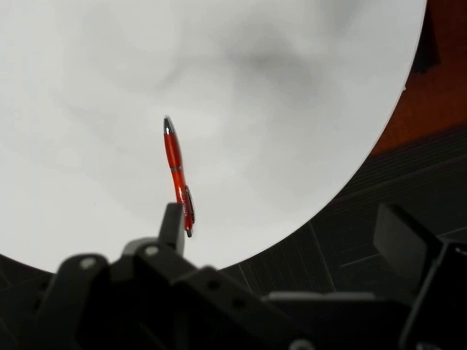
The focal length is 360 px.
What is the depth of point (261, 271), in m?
1.24
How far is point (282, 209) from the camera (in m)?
0.40
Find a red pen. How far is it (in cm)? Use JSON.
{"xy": [171, 141], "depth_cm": 37.2}
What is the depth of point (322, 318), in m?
0.09
